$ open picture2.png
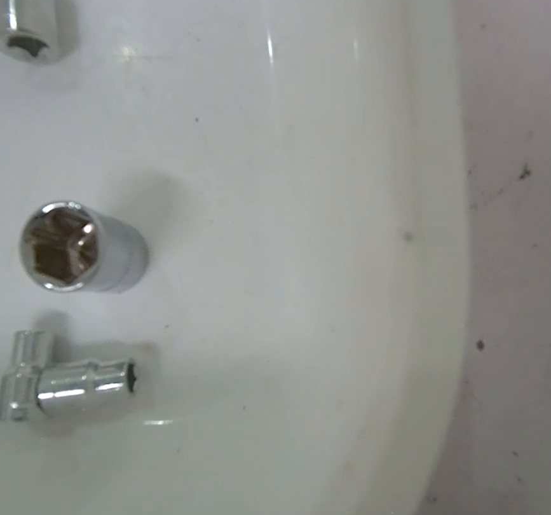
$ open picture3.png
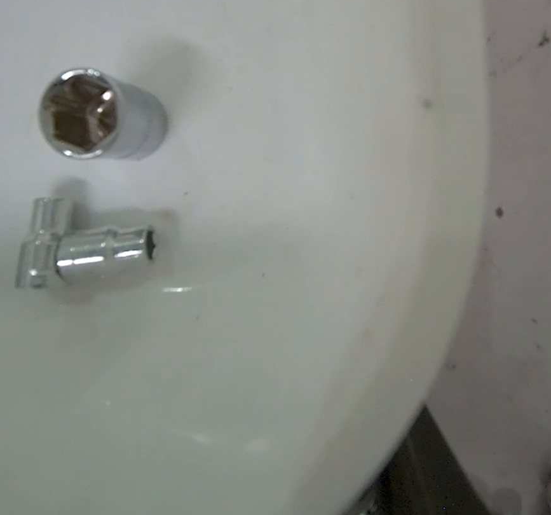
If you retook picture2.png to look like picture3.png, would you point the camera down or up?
down

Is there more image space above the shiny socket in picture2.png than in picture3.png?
yes

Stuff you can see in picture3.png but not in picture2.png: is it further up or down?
down

